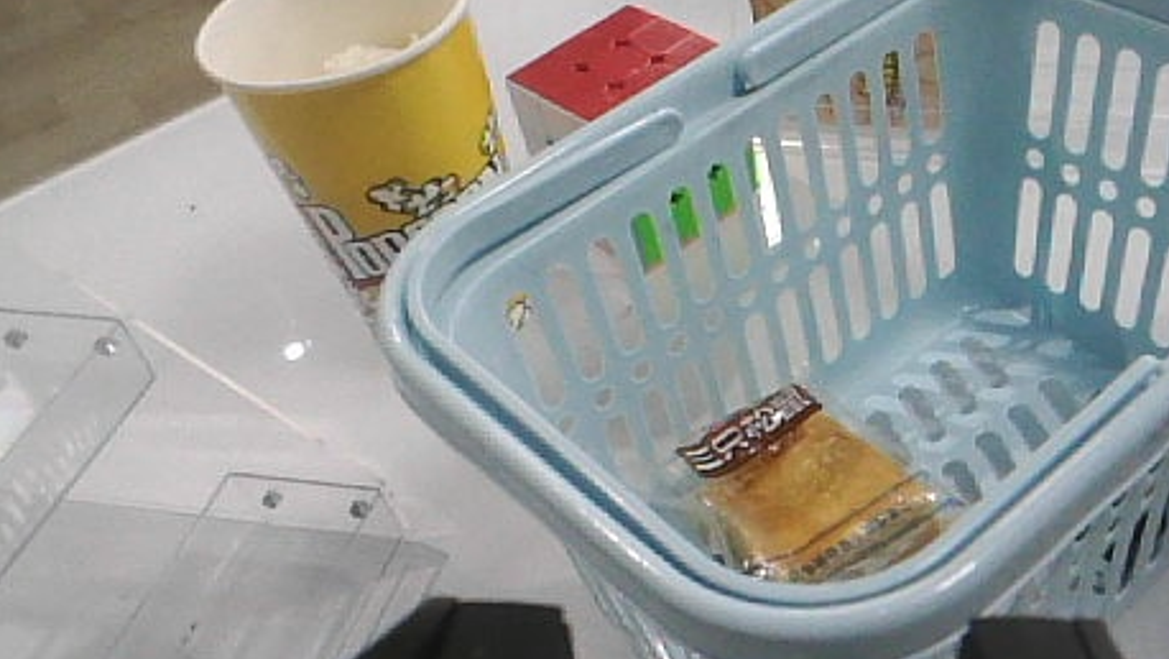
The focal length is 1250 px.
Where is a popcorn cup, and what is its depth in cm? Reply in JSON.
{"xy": [407, 141], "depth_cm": 53.8}
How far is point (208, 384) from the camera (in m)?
0.66
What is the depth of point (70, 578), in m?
0.58
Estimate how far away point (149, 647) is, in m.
0.55
